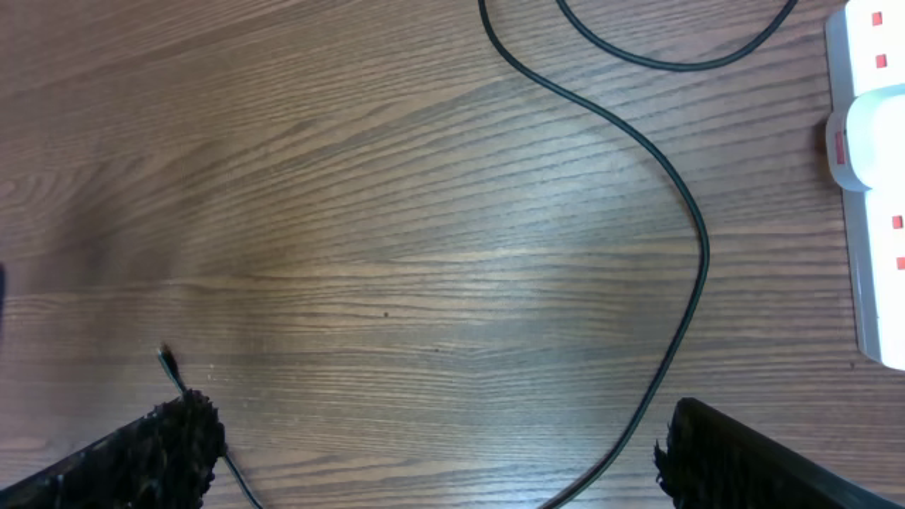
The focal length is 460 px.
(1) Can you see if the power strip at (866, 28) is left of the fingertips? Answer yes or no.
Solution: No.
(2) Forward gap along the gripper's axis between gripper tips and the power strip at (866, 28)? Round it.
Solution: 20 centimeters.
